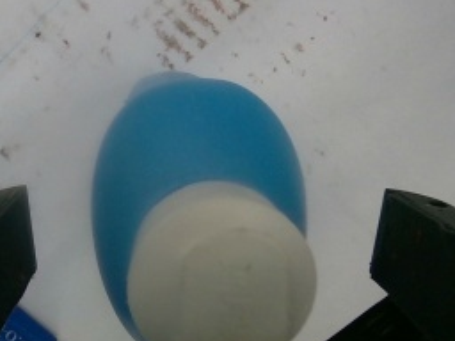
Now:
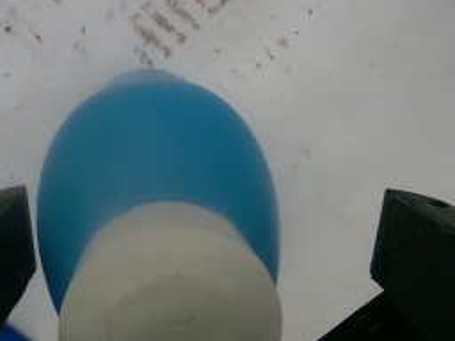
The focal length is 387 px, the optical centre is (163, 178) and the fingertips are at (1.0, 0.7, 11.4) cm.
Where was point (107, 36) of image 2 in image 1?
[131, 41]
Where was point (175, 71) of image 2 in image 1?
[197, 74]
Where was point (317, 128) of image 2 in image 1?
[331, 130]
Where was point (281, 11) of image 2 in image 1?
[297, 18]
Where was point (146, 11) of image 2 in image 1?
[169, 18]
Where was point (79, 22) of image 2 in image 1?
[104, 28]
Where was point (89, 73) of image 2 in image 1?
[114, 76]
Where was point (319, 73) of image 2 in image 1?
[333, 77]
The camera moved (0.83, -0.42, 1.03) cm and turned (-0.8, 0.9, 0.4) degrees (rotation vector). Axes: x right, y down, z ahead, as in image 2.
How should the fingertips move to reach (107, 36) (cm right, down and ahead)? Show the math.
In image 1: (131, 41)
Lens distortion: small
With the camera's turn undone = (131, 41) rotated by (0.8, -0.9, -0.4) degrees = (124, 35)
Disparity in x = 124 - 107 = 17 px
Pixels from centre = 124 - 163 = -39 px
Depth = (focal length * move right - pixels from centre * move ahead) / disparity = (387 * 0.83 - (-39) * 1.03) / 17 = (321.21 - (-40.17)) / 17 = 361.38 / 17 = 21.3 cm
Right of the camera = (x - centre x) * depth / focal length = (107 - 163) * 21.3 / 387 = -3.1 cm
Down from the camera = (y - centre y) * depth / focal length = (36 - 178) * 21.3 / 387 = -7.8 cm
From the fingertips = (right, down, depth) - fingertips = (-3.1, -7.8, 21.3) - (1.0, 0.7, 11.4) = (-4.1, -8.5, 9.9) cm
Between the fingers? no
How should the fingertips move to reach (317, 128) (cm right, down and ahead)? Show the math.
In image 1: (331, 130)
Lens distortion: small
With the camera's turn undone = (331, 130) rotated by (0.8, -0.9, -0.4) degrees = (324, 124)
Disparity in x = 324 - 317 = 7 px, too small to triangulate
Depth by eye ~ 23.9 cm
Right of the camera = (x - centre x) * depth / focal length = (317 - 163) * 23.9 / 387 = 9.5 cm
Down from the camera = (y - centre y) * depth / focal length = (128 - 178) * 23.9 / 387 = -3.1 cm
From the fingertips = (right, down, depth) - fingertips = (9.5, -3.1, 23.9) - (1.0, 0.7, 11.4) = (8.5, -3.8, 12.5) cm
Between the fingers? no
